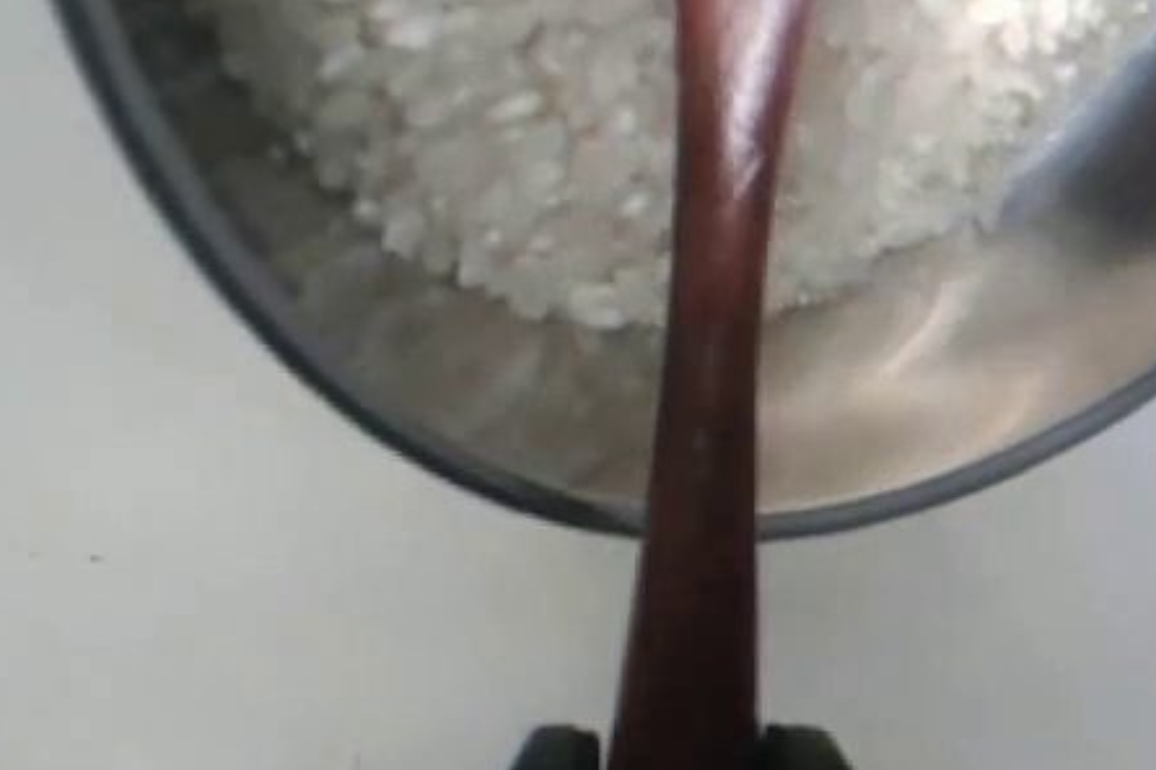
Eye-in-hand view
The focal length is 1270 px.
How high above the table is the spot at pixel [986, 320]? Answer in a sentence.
Measured up from the table, the spot at pixel [986, 320] is at 5.1 cm.
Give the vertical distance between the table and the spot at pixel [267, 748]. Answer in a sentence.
The spot at pixel [267, 748] is 0.0 cm above the table.
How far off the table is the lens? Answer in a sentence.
The lens's height over the table is 14.6 cm.
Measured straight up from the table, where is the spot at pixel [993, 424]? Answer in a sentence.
The spot at pixel [993, 424] is 6.3 cm above the table.
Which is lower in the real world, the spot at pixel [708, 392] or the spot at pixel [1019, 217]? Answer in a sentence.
Of the spot at pixel [708, 392] and the spot at pixel [1019, 217], the spot at pixel [1019, 217] is lower.
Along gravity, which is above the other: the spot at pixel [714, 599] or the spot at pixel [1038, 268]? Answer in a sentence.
Of the spot at pixel [714, 599] and the spot at pixel [1038, 268], the spot at pixel [714, 599] is higher.
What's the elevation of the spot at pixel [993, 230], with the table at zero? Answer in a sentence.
Relative to the table, the height of the spot at pixel [993, 230] is 4.2 cm.
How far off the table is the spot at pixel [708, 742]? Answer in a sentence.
Relative to the table, the height of the spot at pixel [708, 742] is 9.1 cm.
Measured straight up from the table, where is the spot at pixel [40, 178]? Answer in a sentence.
The spot at pixel [40, 178] is 0.0 cm above the table.
